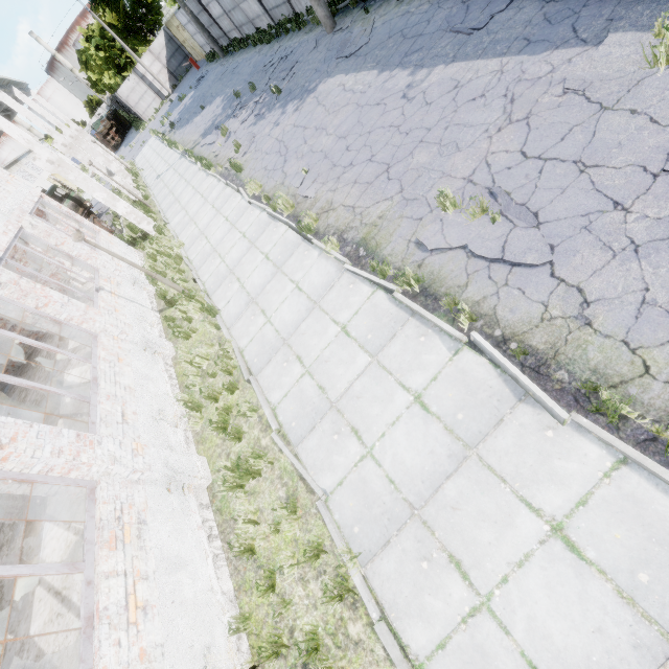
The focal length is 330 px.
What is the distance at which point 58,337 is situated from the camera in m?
13.8

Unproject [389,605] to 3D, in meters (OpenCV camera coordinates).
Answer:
(0.62, 3.06, 3.78)

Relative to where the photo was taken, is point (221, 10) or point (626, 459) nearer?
point (626, 459)

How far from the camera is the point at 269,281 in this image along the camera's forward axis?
325 inches

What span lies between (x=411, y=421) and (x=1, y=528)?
35.4 feet

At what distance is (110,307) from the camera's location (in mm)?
9539

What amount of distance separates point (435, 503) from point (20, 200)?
15.3 metres

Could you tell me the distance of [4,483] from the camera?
14.4 ft

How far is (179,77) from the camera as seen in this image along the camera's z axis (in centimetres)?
3831

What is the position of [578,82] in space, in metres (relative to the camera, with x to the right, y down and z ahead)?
(3.88, -4.01, 5.31)

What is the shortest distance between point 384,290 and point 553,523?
12.9 ft

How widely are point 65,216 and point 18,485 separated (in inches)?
532

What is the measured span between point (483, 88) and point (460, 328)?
5.32 meters

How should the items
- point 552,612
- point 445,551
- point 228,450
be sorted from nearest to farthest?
point 552,612 → point 445,551 → point 228,450

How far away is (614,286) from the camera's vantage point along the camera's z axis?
382 centimetres

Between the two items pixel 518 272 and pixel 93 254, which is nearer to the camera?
pixel 518 272

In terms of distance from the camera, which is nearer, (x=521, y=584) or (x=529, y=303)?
(x=521, y=584)

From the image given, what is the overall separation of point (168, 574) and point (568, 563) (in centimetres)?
481

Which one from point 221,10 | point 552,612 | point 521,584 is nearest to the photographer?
point 552,612

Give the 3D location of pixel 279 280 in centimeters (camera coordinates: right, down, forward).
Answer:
(-131, -129, 801)

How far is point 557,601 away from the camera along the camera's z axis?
3018 mm

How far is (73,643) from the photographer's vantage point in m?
4.84

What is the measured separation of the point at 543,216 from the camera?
4.71 meters
